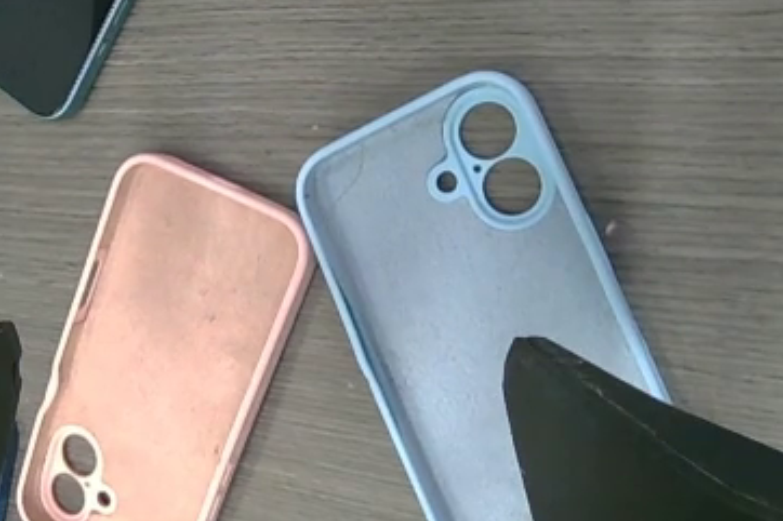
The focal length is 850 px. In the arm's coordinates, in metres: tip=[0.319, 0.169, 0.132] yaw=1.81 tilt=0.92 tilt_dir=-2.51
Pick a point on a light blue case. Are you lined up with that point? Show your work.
Light blue case: pixel (435, 277)
Where the gripper would land, going straight down: (434, 295)
Error right in the picture ≈ 0.000 m
Error up in the picture ≈ 0.005 m
Picture right, in the arm's axes = (cos(yaw), sin(yaw)) = (cos(1.81), sin(1.81)) = (-0.237, 0.972)
Picture up, in the arm's axes = (-sin(yaw), cos(yaw)) = (-0.972, -0.237)
Move = error right * picture right + error up * picture up = 0.000 * (-0.237, 0.972) + 0.005 * (-0.972, -0.237) = (-0.005, -0.001) m
Goal = tip + move = (0.319, 0.169) + (-0.005, -0.001) = (0.314, 0.168) m
Distance to move = sqrt((-0.005)^2 + (-0.001)^2) = 0.005 m
Lined up (within 0.02 m)? 0.005 < 0.02, so yes
